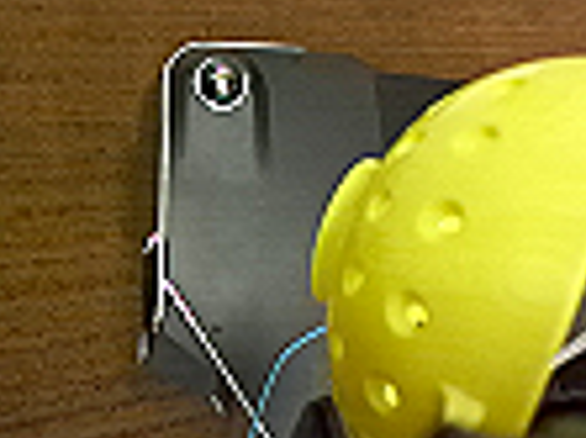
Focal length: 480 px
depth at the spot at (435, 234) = 0.09m
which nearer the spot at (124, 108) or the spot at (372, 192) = the spot at (372, 192)
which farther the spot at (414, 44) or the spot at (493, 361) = the spot at (414, 44)
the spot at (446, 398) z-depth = 0.08m
